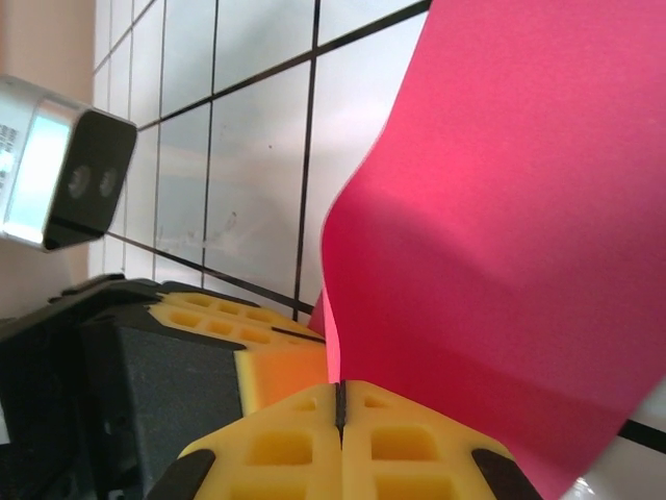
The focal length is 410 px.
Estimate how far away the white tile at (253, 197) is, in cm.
19.5
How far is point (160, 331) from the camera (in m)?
0.118
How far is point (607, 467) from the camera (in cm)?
8.3
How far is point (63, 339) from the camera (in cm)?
11.7
